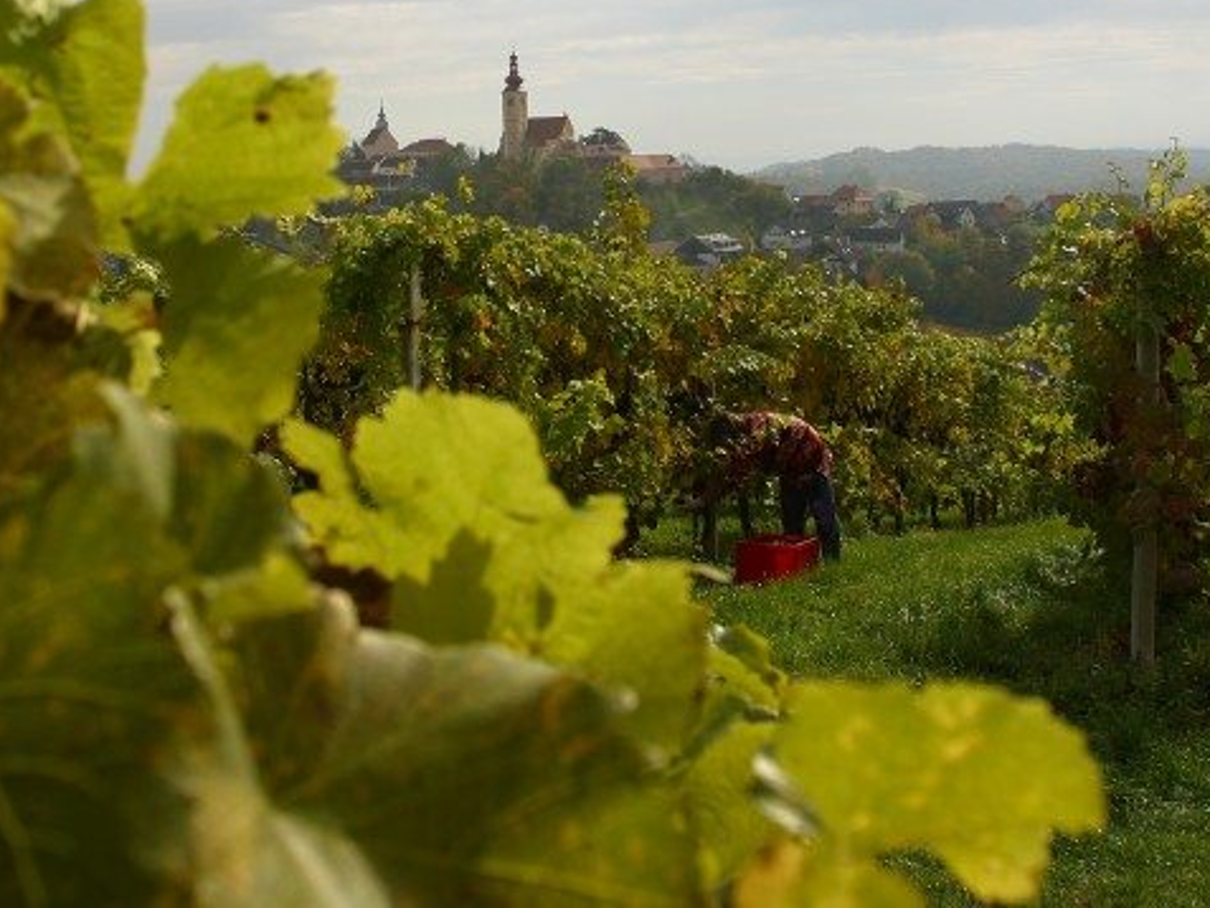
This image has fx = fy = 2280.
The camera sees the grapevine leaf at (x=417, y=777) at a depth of 69.9 centimeters.
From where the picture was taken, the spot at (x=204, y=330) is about 70.7 centimeters away.
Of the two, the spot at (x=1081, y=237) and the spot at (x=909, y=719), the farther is the spot at (x=1081, y=237).
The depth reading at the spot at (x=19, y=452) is 70.2 centimeters.
